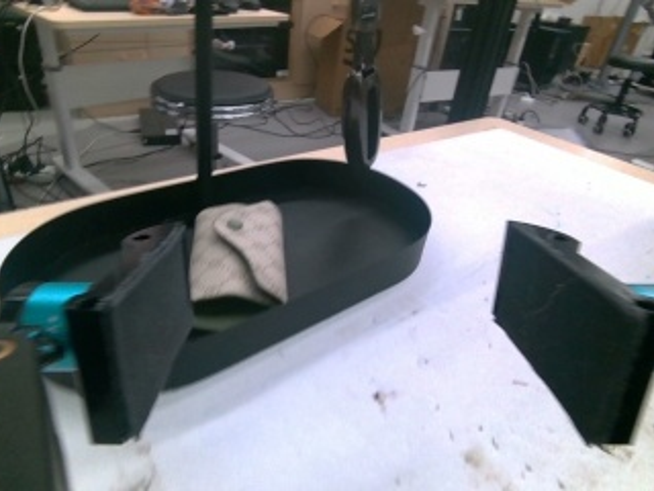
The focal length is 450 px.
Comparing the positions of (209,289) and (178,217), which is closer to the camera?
(209,289)

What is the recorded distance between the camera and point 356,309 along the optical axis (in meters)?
0.288

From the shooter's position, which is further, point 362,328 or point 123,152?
point 123,152

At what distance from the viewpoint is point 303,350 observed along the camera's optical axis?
254 millimetres

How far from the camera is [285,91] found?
290.8 cm

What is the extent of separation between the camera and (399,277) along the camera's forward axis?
0.313 m

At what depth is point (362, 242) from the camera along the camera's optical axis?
35.4 cm

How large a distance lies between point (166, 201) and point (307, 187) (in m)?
0.130

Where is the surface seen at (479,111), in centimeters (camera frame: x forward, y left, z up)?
(148.3, -49.9, 44.1)

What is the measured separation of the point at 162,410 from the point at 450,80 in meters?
2.507

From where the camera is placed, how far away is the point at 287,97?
9.656 feet

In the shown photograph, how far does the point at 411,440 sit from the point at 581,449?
85 mm

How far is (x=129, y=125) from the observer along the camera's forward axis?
225.4 centimetres

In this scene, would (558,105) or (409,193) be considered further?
(558,105)

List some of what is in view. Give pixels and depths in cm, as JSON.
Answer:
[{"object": "thin black post", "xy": [203, 105], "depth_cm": 30.9}]

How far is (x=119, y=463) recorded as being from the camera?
186mm

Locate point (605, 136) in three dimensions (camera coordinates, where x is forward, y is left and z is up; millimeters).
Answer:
(3193, -1953, 768)

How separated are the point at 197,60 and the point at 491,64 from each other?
1337 millimetres
